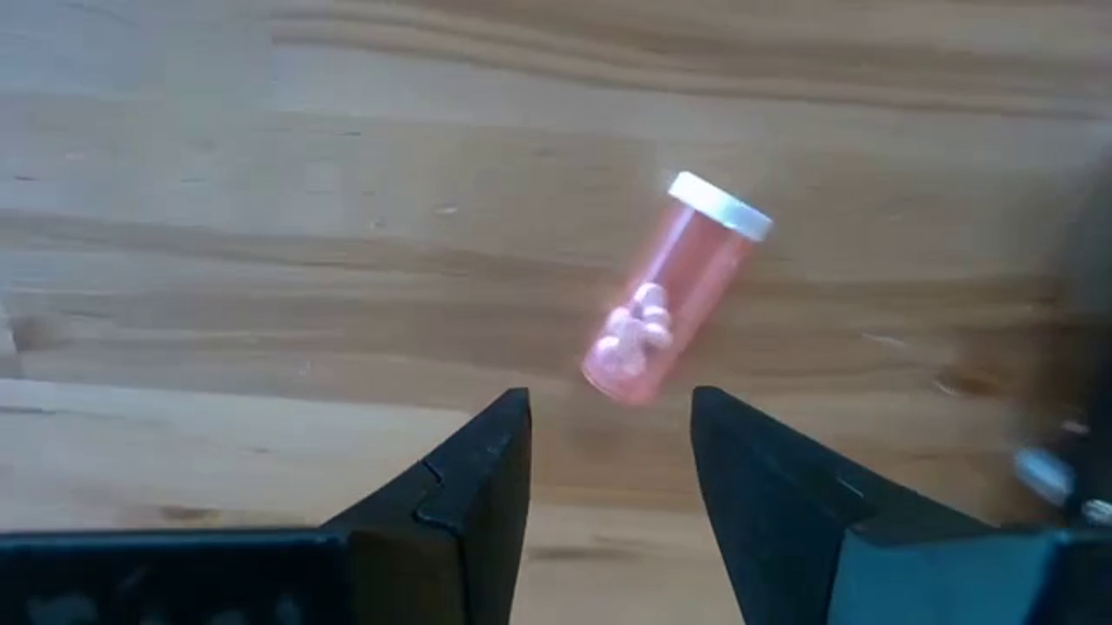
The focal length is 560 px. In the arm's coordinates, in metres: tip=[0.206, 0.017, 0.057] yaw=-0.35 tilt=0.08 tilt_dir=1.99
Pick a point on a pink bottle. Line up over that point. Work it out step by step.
Pink bottle: pixel (669, 290)
Spot straight below the gripper: (613, 305)
Offset right in the image ≈ 0.018 m
Offset up in the image ≈ 0.004 m
Image right, in the arm's axes = (cos(yaw), sin(yaw)) = (cos(-0.35), sin(-0.35)) = (0.939, -0.343)
Image up, in the arm's axes = (-sin(yaw), cos(yaw)) = (0.343, 0.939)
Move = offset right × image right + offset up × image up = 0.018 × (0.939, -0.343) + 0.004 × (0.343, 0.939) = (0.018, -0.002) m
Goal = tip + move = (0.206, 0.017) + (0.018, -0.002) = (0.224, 0.015) m
Length of the move = √(0.018² + (-0.002)²) = 0.018 m
Lined up before moving (within 0.02 m)? 0.018 < 0.02, so yes
